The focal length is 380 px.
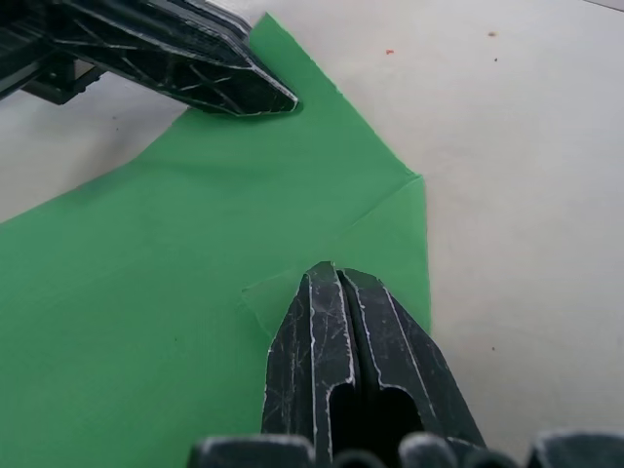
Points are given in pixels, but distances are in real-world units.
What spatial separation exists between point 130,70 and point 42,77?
30mm

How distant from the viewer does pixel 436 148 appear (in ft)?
0.446

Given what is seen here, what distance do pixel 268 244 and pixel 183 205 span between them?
0.108ft

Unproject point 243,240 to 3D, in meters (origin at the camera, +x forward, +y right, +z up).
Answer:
(0.113, -0.021, -0.003)

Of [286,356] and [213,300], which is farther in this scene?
[213,300]

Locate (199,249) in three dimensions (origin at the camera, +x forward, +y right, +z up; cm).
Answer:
(11.2, -3.4, -0.5)

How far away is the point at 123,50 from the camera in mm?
115

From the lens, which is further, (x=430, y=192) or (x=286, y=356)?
(x=430, y=192)

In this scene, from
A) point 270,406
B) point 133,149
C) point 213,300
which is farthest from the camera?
point 133,149

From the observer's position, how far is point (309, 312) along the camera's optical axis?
0.070 meters

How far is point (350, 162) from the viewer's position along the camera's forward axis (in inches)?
4.92

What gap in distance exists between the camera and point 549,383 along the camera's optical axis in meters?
0.092

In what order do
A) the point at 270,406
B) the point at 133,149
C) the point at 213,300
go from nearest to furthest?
the point at 270,406, the point at 213,300, the point at 133,149

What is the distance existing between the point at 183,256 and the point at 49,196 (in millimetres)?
70

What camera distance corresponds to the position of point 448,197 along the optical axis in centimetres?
12.5

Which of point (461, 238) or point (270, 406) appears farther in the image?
point (461, 238)

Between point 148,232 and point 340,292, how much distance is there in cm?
7.1

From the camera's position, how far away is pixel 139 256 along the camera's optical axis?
113mm

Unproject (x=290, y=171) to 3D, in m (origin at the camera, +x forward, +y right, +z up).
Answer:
(0.125, -0.008, 0.020)

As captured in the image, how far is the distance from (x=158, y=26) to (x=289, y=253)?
0.078 meters

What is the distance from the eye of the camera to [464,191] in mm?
126

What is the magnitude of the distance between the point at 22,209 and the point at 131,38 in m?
0.076

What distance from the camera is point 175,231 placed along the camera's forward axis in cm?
11.7
